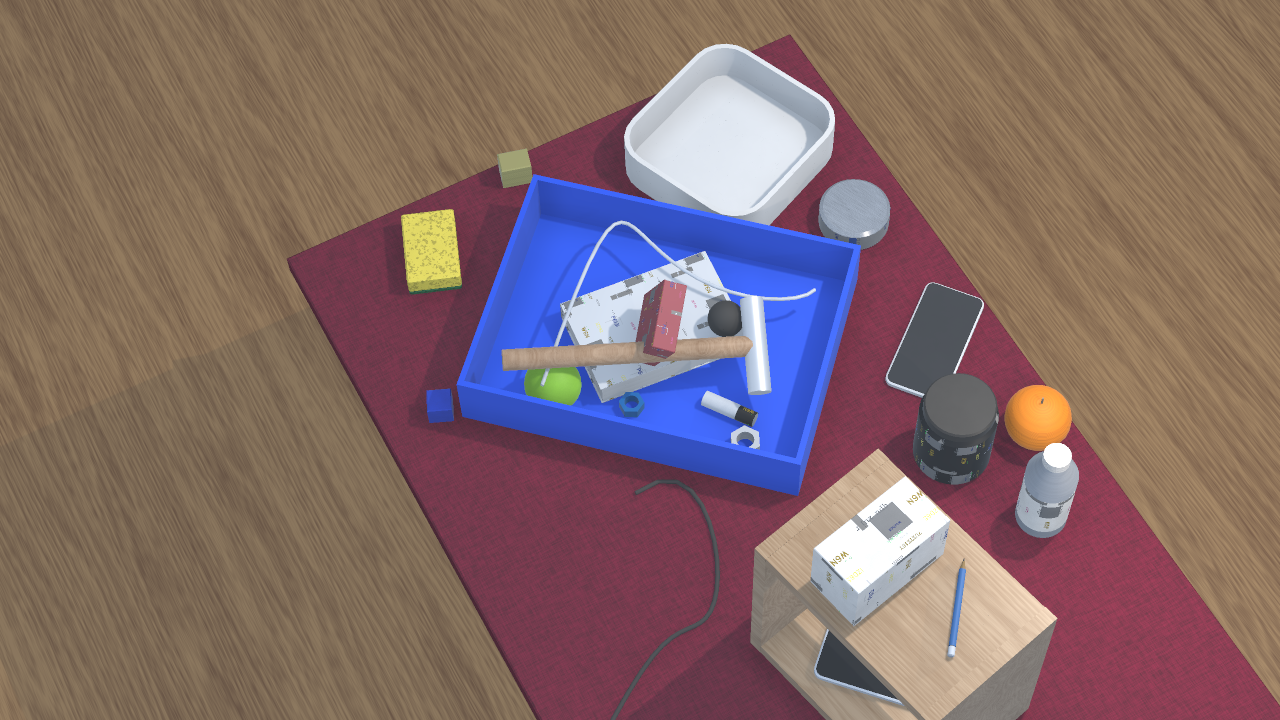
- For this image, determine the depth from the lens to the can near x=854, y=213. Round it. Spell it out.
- two hundred seventy-seven centimetres
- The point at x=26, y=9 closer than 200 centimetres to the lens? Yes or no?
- no
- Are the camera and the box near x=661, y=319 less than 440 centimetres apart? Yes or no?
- yes
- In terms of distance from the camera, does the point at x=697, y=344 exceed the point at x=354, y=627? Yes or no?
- no
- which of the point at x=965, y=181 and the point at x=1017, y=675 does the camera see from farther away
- the point at x=965, y=181
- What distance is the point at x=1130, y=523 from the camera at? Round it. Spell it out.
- two hundred fifty-nine centimetres
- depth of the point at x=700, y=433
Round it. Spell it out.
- two hundred sixty-six centimetres
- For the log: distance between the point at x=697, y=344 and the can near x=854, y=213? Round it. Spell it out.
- twenty-eight centimetres
